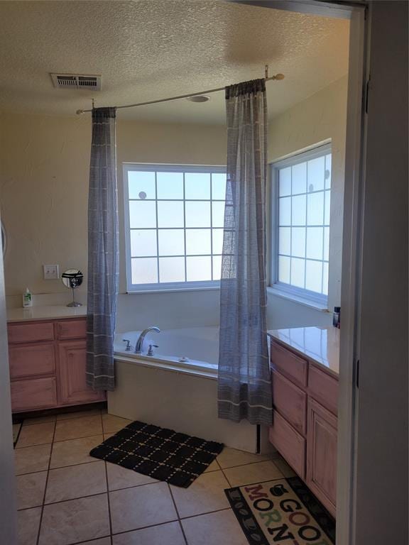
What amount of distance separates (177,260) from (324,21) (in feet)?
7.74

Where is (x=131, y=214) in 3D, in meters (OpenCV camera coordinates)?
(-0.69, -0.54, 3.54)

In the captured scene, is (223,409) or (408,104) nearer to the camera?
(408,104)

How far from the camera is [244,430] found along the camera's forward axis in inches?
95.2

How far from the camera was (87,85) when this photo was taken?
248 cm

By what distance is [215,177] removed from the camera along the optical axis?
3709 mm

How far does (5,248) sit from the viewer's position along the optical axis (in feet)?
10.5

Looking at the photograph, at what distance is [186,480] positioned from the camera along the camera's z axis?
2.16m

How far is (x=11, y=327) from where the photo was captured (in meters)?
2.77

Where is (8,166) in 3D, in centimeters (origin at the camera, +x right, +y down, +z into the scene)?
(-163, -88, 313)

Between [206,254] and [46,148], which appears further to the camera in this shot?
[206,254]

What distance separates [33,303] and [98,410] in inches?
42.1

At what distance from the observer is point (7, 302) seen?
3201mm

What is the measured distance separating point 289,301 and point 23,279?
7.48 feet

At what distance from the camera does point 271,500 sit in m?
1.99

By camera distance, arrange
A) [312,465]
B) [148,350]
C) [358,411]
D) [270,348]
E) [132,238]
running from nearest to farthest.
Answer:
[358,411] → [312,465] → [270,348] → [148,350] → [132,238]

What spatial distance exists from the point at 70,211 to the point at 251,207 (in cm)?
183

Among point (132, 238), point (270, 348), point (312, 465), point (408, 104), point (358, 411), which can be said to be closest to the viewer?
point (408, 104)

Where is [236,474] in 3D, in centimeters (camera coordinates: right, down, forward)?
(19, 119, 222)

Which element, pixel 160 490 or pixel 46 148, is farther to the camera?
pixel 46 148

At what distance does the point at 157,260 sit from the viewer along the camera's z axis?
3.64 metres

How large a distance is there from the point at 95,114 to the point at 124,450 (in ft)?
7.68

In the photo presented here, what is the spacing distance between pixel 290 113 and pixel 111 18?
5.66ft
